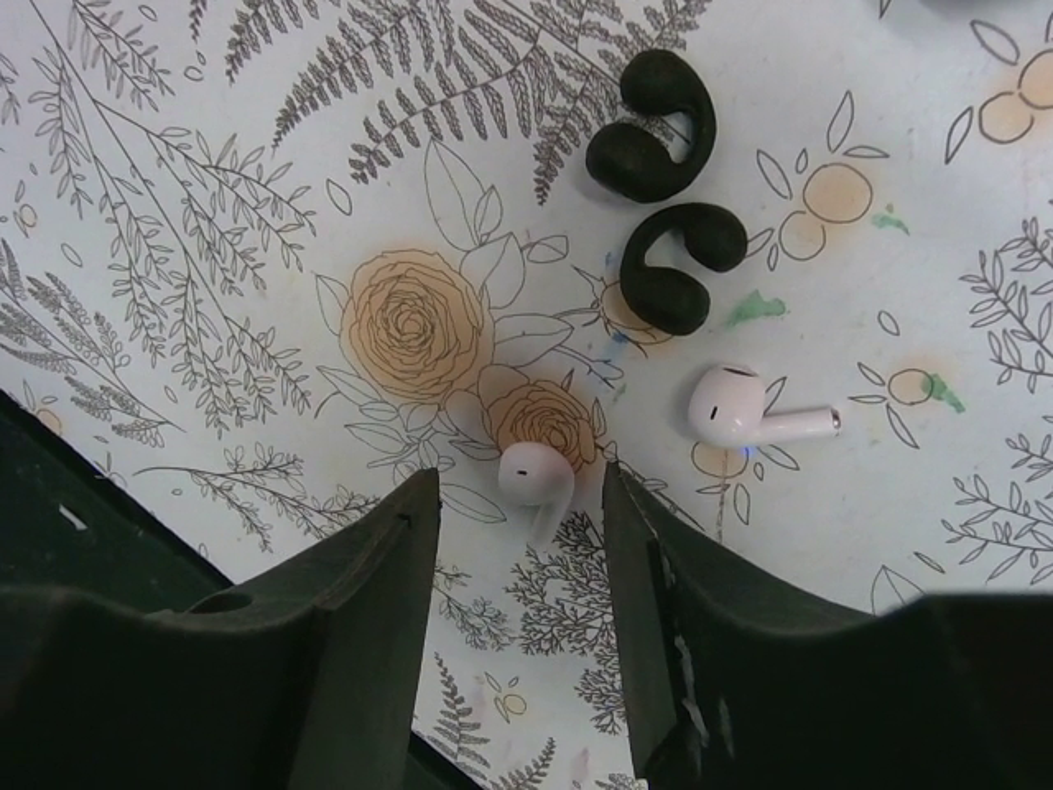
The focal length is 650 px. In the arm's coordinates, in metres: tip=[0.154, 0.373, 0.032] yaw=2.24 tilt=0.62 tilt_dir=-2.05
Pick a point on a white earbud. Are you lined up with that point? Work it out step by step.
White earbud: at (535, 476)
Where the gripper would land if lowered vertically: (526, 478)
Error right in the picture ≈ 0.003 m
Error up in the picture ≈ 0.002 m
Picture right, in the arm's axes = (cos(yaw), sin(yaw)) = (cos(2.24), sin(2.24)) = (-0.620, 0.784)
Picture up, in the arm's axes = (-sin(yaw), cos(yaw)) = (-0.784, -0.620)
Move = error right × picture right + error up × picture up = 0.003 × (-0.620, 0.784) + 0.002 × (-0.784, -0.620) = (-0.003, 0.001) m
Target = tip + move = (0.154, 0.373) + (-0.003, 0.001) = (0.151, 0.374) m
Distance to move = √((-0.003)² + 0.001²) = 0.003 m
Lined up (within 0.02 m)? 0.003 < 0.02, so yes
